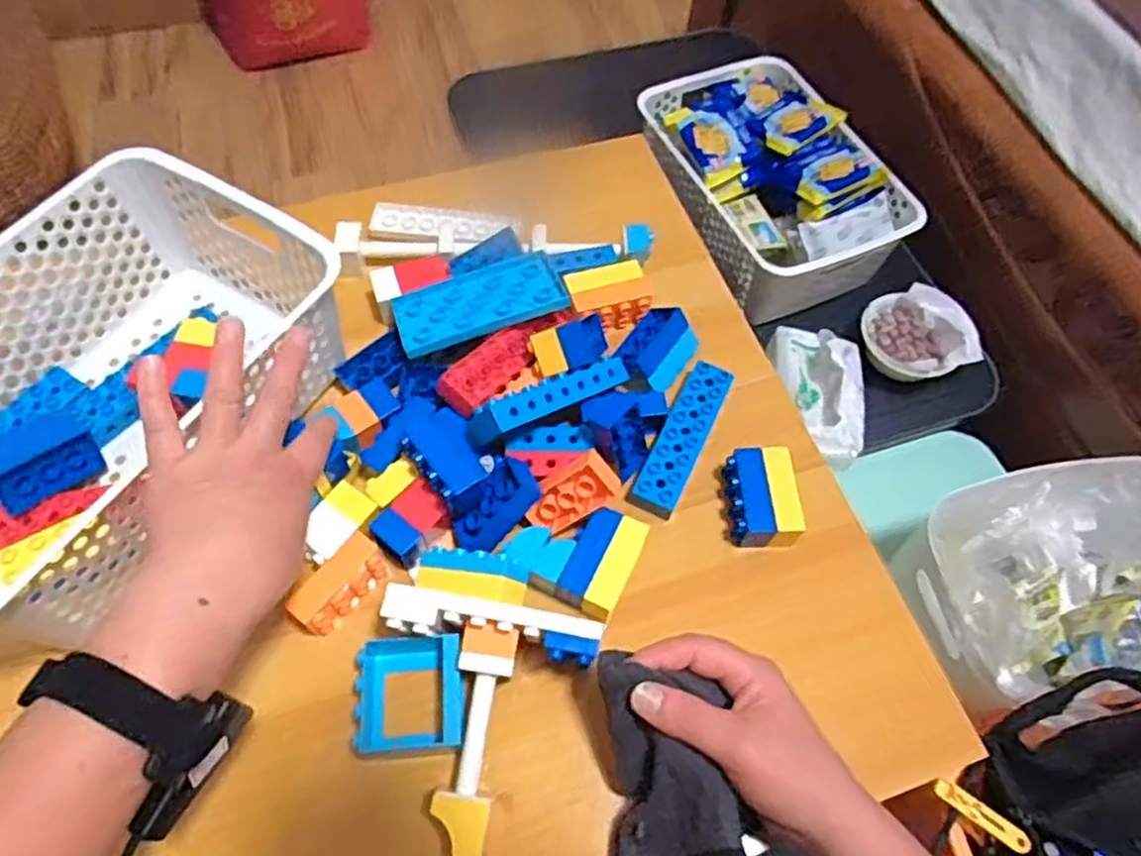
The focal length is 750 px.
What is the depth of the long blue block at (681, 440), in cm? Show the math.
Edges: (718, 367), (646, 511)
True size ≈ 11.9 cm
Size in the image = √((718 − 646)² + (511 − 367)²) = 161 px
Depth = focal length × true size / size in the image = 750 × 11.9 / 161 = 55.4 cm
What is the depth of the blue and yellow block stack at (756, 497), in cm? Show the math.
Edges: (761, 447), (761, 547)
True size ≈ 7.0 cm
Size in the image = 547 − 447 = 100 px
Depth = focal length × true size / size in the image = 750 × 7.0 / 100 = 52.5 cm
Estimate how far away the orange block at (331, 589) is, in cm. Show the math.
Edges: (298, 624), (380, 550)
True size ≈ 7.2 cm
Size in the image = √((380 − 298)² + (624 − 550)²) = 110 px
Depth = focal length × true size / size in the image = 750 × 7.2 / 110 = 49.1 cm
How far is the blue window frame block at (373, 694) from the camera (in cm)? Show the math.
Edges: (408, 637), (408, 753)
True size ≈ 7.1 cm
Size in the image = 753 − 637 = 116 px
Depth = focal length × true size / size in the image = 750 × 7.1 / 116 = 45.9 cm
